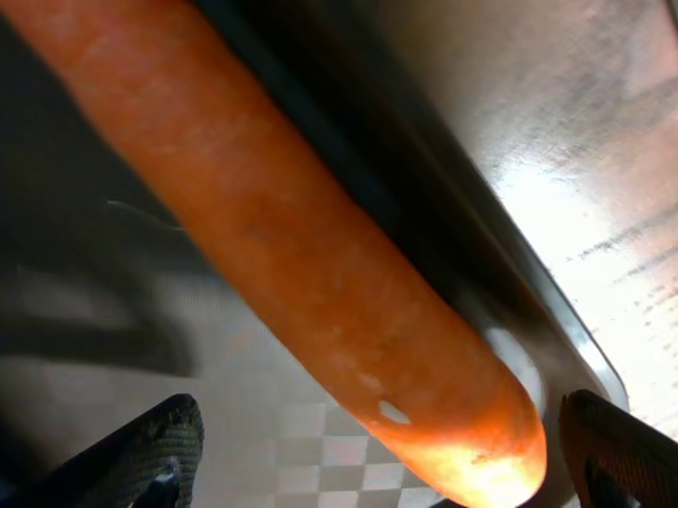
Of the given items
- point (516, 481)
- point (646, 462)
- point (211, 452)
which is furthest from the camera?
point (211, 452)

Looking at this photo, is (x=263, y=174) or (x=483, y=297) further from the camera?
(x=483, y=297)

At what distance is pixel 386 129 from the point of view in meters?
0.07

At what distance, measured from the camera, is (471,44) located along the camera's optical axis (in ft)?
0.25

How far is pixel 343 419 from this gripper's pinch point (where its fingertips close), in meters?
0.03

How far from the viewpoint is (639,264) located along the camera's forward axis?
0.10 m

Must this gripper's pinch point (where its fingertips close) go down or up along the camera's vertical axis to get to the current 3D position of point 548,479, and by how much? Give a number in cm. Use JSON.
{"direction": "down", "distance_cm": 2.9}

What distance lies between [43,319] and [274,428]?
0.06 meters

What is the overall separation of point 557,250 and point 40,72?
0.10 m

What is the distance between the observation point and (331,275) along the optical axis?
0.239 feet

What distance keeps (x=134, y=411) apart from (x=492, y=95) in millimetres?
104

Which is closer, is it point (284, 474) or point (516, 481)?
point (516, 481)

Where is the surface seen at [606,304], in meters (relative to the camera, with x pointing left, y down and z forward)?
(-0.065, 0.012, 0.105)

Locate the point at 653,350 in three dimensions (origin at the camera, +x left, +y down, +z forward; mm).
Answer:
(-84, 26, 114)

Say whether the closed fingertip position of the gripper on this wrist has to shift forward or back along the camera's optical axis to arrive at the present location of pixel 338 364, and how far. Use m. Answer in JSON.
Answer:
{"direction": "back", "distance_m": 0.018}

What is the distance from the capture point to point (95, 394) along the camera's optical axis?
108 millimetres

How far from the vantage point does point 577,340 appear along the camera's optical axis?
90 millimetres

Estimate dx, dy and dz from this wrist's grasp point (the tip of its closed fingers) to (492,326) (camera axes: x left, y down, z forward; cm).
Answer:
(-2.7, -1.7, 0.8)

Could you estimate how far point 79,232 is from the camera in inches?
3.45

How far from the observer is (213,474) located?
126mm

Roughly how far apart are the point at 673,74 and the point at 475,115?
0.04 meters

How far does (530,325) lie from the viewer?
95mm

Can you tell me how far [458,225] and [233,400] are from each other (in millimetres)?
68

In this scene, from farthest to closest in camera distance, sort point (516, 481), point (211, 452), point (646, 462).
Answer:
point (211, 452), point (516, 481), point (646, 462)

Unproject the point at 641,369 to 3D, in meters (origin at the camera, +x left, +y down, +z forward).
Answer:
(-0.083, 0.032, 0.117)

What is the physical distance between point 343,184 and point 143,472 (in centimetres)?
5.9
